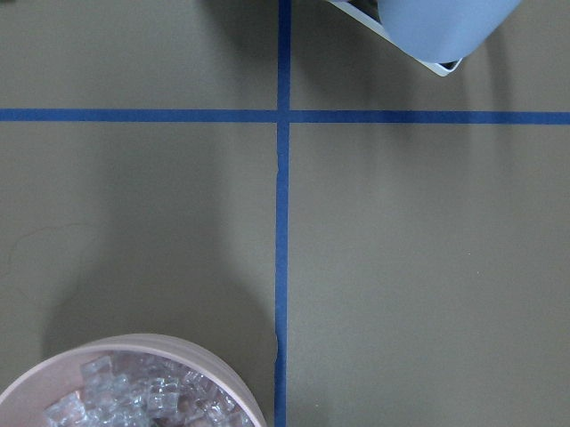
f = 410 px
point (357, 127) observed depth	33.6 cm.
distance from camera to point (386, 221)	34.2 cm.
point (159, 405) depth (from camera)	31.9 cm.
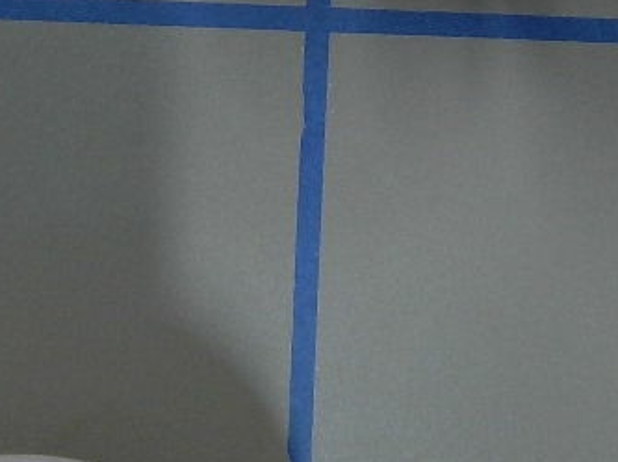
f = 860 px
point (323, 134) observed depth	35.1 cm.
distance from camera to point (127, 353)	36.3 cm.
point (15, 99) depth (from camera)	34.7 cm.
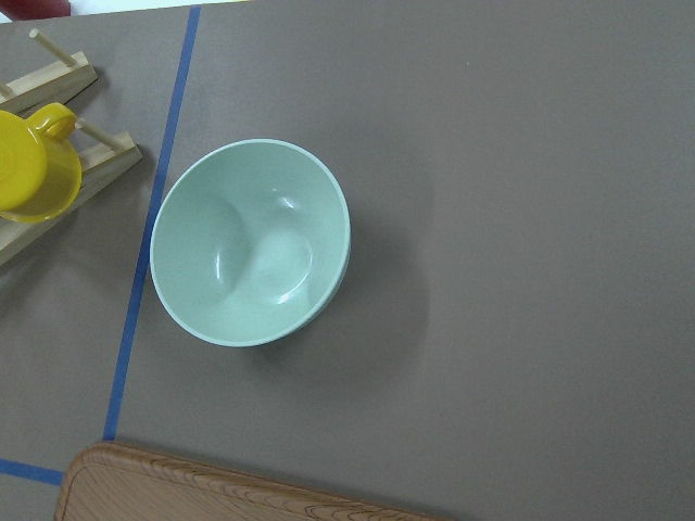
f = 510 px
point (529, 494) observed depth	29.4 cm.
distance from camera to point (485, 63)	36.7 cm.
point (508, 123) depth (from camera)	35.2 cm.
